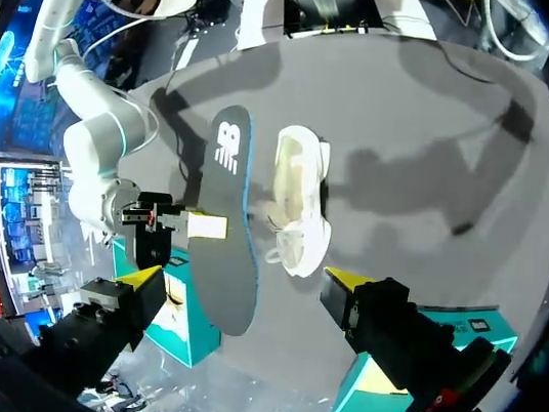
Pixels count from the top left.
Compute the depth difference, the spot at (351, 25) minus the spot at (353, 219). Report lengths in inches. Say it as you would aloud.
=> Six inches
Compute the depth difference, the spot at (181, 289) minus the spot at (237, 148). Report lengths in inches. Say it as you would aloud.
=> Sixteen inches
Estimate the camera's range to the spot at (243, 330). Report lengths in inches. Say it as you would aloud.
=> Eight inches
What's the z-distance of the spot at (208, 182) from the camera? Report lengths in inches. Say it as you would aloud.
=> Nine inches
